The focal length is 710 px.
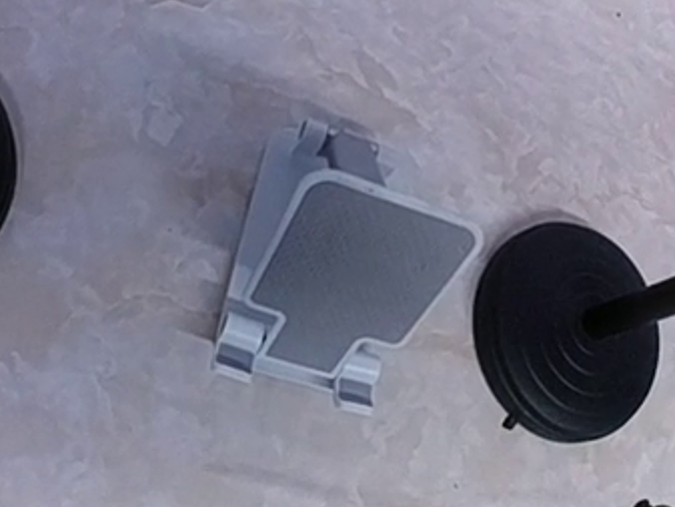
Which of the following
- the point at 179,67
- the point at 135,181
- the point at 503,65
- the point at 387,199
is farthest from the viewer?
the point at 503,65

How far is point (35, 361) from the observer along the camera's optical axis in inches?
10.15

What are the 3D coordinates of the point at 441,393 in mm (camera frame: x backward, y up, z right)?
(-317, -64, 47)

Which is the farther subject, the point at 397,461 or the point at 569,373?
the point at 569,373

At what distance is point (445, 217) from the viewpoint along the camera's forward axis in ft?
0.738

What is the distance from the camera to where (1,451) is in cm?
24.3

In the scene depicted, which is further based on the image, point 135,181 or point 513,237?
point 513,237

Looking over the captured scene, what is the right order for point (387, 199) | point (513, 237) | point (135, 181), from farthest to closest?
1. point (513, 237)
2. point (135, 181)
3. point (387, 199)

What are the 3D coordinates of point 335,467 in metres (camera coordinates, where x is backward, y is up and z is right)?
(-0.290, -0.090, -0.001)

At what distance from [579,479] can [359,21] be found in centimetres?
26.2

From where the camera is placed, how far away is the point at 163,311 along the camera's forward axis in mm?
282

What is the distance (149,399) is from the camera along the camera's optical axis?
0.270 metres

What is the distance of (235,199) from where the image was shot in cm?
30.7

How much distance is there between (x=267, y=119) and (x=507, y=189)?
13.1 cm

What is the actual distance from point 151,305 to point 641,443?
0.865 ft

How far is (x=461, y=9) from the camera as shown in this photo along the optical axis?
387 millimetres

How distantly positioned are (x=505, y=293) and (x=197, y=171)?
0.502 feet

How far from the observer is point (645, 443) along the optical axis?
13.87 inches

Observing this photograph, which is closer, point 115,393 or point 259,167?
point 115,393

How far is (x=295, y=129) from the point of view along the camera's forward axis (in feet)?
1.057

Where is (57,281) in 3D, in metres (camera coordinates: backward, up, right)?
(-0.269, -0.012, -0.112)

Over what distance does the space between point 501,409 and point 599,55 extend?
0.786ft

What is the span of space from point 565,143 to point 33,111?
0.927ft
